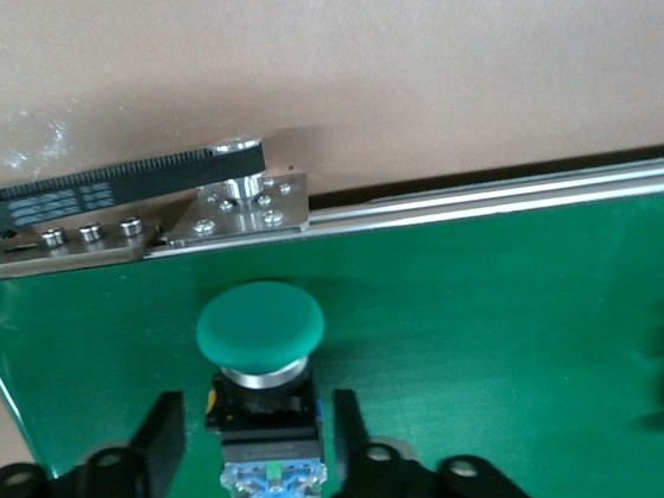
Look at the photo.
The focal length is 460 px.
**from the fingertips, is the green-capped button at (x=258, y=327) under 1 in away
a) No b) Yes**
a

